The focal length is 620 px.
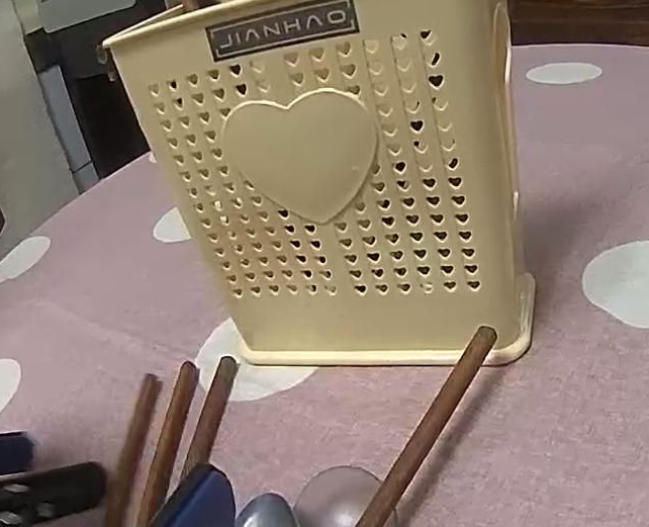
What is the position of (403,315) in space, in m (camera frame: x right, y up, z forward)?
(0.031, -0.020, 0.242)

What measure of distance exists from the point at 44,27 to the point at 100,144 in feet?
0.82

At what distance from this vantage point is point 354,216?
8.73 inches

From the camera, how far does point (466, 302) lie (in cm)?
22.8

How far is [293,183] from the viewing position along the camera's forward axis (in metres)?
0.22

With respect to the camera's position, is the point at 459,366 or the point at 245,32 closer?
the point at 245,32

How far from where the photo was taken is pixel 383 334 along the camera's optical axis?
25.1 cm

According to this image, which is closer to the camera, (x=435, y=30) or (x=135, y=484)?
(x=435, y=30)

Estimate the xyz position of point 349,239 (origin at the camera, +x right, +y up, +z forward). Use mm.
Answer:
(9, 9, 229)

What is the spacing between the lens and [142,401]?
28.1 centimetres

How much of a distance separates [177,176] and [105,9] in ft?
2.64

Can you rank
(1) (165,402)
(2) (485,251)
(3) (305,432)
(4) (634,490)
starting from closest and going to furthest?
(4) (634,490)
(2) (485,251)
(3) (305,432)
(1) (165,402)

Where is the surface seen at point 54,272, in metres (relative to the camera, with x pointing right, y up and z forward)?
(-0.212, -0.005, 0.450)

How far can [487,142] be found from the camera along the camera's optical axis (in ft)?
0.62

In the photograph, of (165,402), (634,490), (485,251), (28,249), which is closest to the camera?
(634,490)

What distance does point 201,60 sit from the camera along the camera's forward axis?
20.3 centimetres

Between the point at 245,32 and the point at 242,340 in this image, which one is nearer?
the point at 245,32

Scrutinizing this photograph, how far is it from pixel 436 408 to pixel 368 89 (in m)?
0.11

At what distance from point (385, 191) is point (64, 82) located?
3.527ft

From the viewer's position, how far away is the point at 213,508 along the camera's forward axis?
0.355 feet

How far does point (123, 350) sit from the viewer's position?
328 mm

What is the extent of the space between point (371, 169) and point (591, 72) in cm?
40.7

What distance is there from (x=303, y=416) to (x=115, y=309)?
177mm
